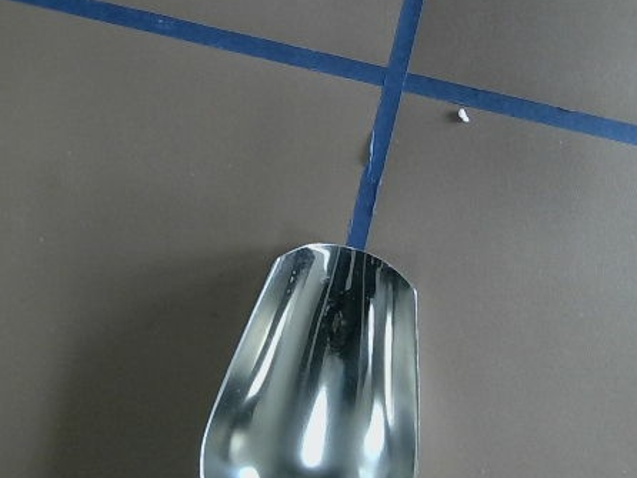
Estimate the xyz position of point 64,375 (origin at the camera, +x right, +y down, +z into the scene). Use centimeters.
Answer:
(-12.9, 7.0, 34.0)

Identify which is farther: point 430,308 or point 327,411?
point 430,308

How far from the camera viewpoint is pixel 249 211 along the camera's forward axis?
339 millimetres

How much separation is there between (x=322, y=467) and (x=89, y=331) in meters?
0.14

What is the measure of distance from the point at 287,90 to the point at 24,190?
0.14 metres

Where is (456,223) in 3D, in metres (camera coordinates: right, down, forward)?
(0.071, -0.008, 0.339)

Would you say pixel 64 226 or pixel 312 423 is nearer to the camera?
pixel 312 423

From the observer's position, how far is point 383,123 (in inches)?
13.35

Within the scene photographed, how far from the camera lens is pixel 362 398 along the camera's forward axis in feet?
1.04

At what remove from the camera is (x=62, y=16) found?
1.114ft

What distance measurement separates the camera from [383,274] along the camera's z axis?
0.33 meters

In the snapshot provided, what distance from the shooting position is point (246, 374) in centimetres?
31.4

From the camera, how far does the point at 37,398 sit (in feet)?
1.11

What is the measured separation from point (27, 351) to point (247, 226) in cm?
12.8

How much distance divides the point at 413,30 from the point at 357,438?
0.21 meters

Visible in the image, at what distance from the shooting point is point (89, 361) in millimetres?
340

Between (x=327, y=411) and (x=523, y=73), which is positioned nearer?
(x=327, y=411)

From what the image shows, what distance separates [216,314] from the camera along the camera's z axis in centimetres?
33.9

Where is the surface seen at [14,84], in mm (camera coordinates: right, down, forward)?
(-155, -79, 340)

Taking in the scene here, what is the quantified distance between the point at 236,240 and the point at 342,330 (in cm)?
7.1

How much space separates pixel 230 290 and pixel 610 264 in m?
0.20
